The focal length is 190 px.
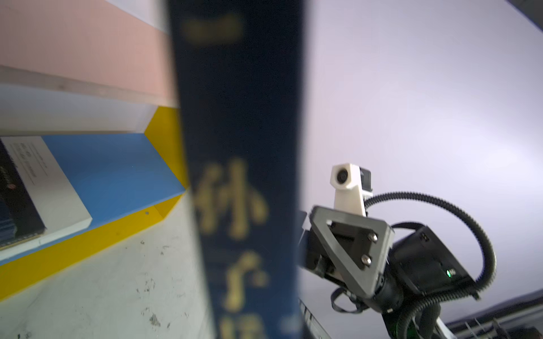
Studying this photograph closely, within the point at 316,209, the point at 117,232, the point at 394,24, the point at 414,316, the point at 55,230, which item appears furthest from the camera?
the point at 394,24

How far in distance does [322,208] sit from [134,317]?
1.547 feet

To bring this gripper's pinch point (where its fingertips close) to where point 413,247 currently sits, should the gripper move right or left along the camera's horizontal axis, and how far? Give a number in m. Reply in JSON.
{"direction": "right", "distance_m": 0.175}

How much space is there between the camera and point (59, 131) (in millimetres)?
414

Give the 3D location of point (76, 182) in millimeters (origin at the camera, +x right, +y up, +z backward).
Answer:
(-349, -27, -350)

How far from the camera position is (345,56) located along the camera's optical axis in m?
0.564

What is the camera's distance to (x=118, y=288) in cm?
41.0

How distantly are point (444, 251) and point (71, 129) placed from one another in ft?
2.280

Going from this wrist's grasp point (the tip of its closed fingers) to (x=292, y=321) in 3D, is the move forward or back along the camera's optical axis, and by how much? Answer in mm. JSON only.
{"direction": "back", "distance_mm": 32}

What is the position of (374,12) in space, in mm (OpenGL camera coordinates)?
(296, 395, -521)

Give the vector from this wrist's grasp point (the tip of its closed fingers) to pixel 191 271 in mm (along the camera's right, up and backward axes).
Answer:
(-210, -224, -444)

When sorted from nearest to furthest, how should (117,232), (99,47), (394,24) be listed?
(99,47), (117,232), (394,24)

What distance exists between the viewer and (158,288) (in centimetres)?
45.9

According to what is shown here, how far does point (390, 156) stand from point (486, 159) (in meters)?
0.211

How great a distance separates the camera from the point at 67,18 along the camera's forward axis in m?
0.194

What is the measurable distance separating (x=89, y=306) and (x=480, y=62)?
0.992 metres

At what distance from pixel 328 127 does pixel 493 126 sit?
39.2 centimetres

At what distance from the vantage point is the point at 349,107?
1.918ft

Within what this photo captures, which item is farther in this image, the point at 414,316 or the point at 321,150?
the point at 321,150

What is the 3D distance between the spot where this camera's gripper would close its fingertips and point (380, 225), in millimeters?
140

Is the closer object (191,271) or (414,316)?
(414,316)

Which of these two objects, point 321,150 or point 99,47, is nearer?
point 99,47

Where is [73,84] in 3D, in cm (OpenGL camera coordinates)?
(-15.4, 6.1, -15.2)

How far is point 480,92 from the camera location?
0.473m

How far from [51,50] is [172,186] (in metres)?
0.374

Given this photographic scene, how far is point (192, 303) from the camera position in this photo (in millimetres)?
489

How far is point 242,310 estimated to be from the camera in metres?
0.072
